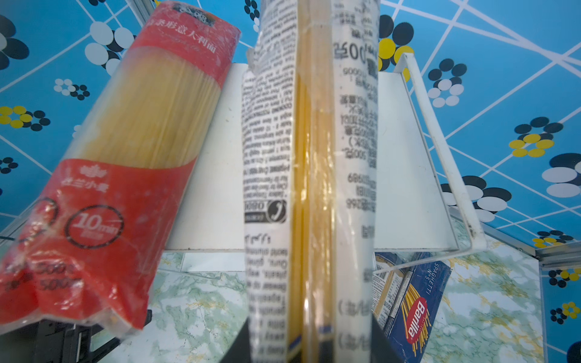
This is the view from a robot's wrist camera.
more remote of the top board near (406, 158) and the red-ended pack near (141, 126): top board
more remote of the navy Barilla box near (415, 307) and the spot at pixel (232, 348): navy Barilla box near (415, 307)
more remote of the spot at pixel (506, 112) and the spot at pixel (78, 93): spot at pixel (78, 93)
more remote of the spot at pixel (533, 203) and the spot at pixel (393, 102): spot at pixel (533, 203)
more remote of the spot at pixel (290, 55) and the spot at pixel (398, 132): spot at pixel (398, 132)
